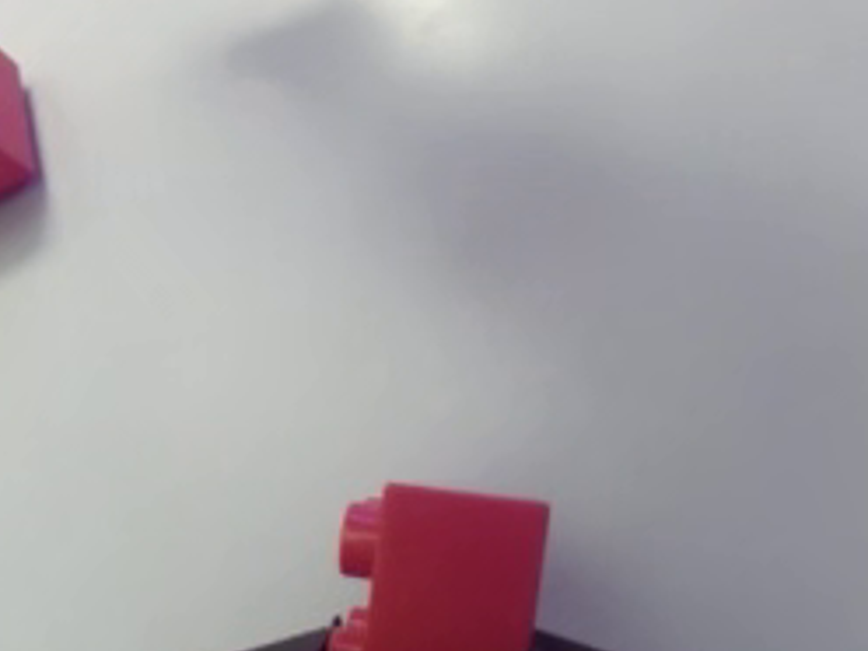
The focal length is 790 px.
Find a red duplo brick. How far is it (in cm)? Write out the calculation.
Pixel: (446, 547)
Edge pixels: (356, 611), (529, 634)
Size in the image = sqrt((529 - 356)^2 + (634 - 611)^2) = 175 px
Physical size: about 2.0 cm
Depth = focal length * physical size / size in the image = 790 * 2.0 / 175 = 9.0 cm
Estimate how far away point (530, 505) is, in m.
0.090
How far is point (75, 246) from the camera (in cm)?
14.8
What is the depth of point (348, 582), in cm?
13.7
